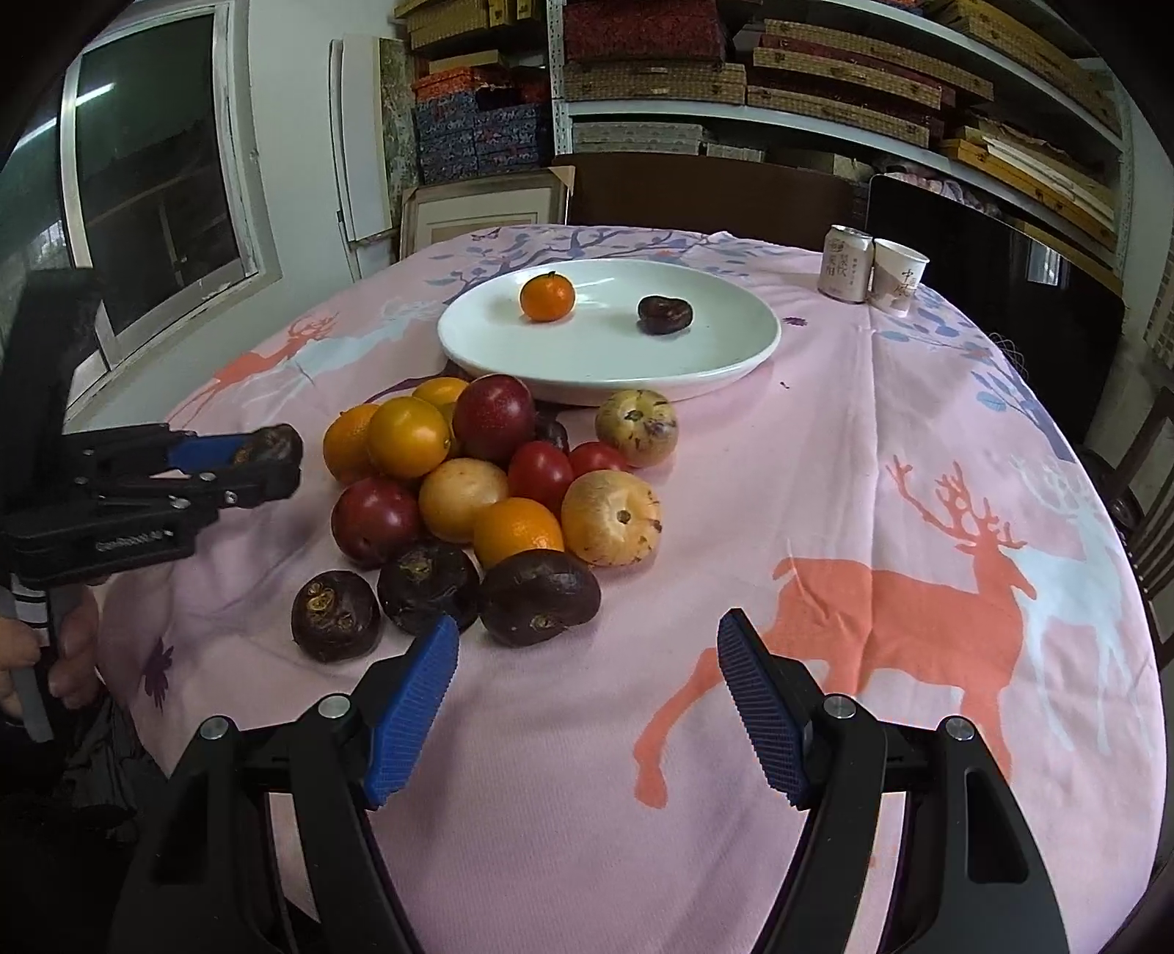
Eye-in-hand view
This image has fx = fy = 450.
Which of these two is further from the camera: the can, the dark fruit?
the can

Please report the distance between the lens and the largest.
approximately 6 inches

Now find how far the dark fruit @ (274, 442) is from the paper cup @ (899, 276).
approximately 23 inches

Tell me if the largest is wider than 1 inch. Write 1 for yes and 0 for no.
1

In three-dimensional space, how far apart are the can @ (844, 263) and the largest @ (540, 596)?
approximately 20 inches

